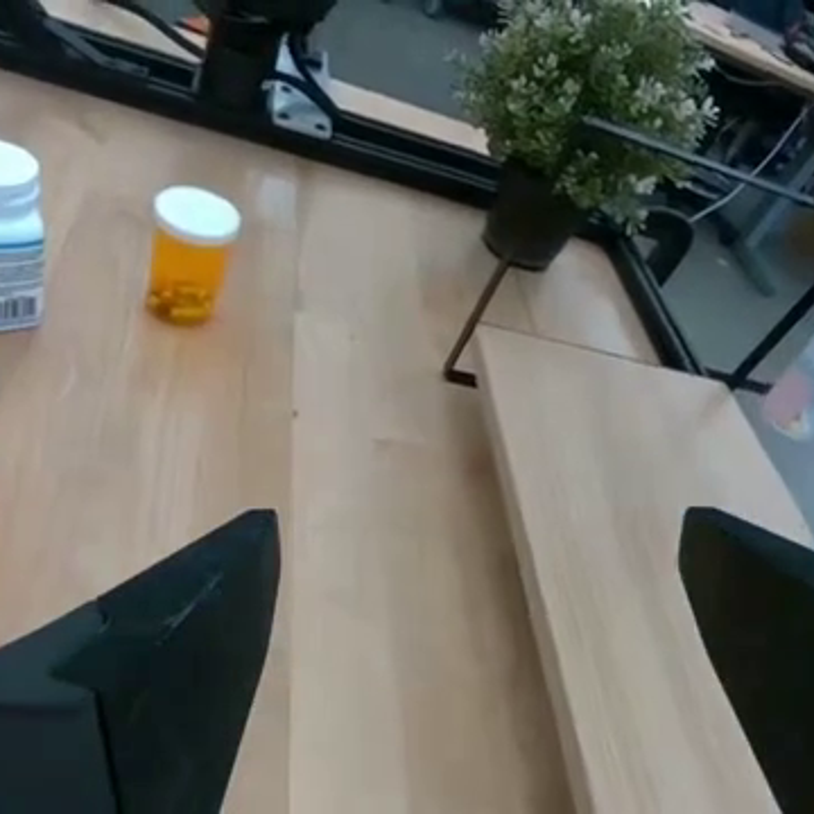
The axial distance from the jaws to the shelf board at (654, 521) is 23.9 centimetres.
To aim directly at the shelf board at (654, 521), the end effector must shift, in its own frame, down.
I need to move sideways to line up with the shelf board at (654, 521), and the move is 11.7 centimetres right.
